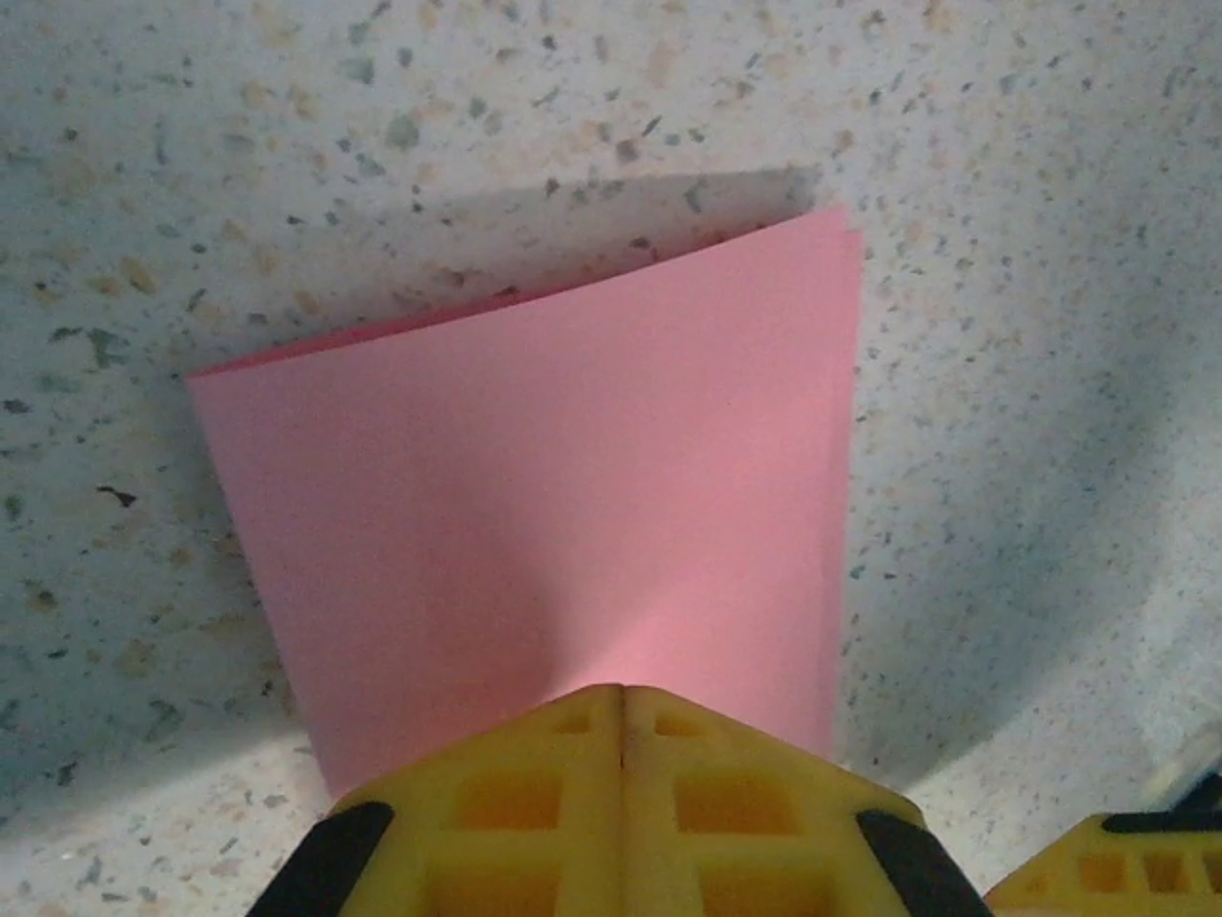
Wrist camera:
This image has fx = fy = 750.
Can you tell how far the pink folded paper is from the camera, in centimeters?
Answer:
9.4 cm.
